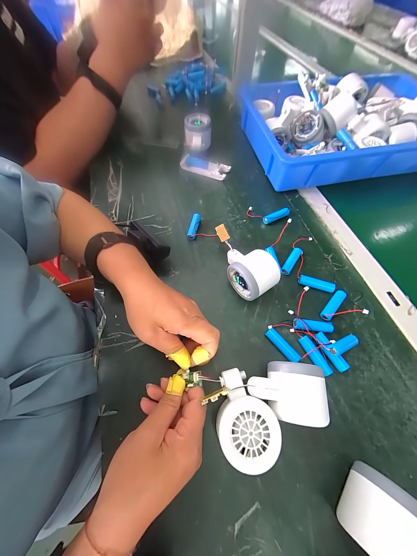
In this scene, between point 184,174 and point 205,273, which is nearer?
point 205,273

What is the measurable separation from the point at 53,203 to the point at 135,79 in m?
0.580

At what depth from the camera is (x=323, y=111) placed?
1.315 feet

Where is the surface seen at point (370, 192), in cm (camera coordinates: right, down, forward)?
(40.1, -21.1, 48.5)

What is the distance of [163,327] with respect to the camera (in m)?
0.202

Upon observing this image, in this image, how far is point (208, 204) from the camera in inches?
15.16

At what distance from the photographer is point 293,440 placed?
0.713 ft

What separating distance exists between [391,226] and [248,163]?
403 mm

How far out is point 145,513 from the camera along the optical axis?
0.147 metres

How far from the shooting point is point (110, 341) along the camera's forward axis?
26.8cm

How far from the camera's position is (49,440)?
0.197 m

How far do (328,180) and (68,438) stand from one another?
0.558 metres

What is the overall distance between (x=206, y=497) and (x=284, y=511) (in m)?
0.078

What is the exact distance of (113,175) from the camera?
43.0 cm

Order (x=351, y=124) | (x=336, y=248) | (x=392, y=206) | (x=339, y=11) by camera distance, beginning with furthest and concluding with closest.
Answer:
(x=339, y=11)
(x=392, y=206)
(x=351, y=124)
(x=336, y=248)

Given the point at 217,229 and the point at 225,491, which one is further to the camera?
the point at 217,229

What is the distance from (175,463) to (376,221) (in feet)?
2.139

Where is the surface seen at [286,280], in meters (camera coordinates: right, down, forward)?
(0.123, 0.005, 0.311)

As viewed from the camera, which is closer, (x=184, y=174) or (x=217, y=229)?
(x=217, y=229)

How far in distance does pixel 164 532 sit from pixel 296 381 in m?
0.190

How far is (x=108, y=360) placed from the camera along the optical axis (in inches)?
10.08

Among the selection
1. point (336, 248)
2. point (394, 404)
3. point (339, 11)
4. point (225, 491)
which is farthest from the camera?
point (339, 11)

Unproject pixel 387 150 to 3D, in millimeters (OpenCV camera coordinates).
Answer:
(309, -220, 340)
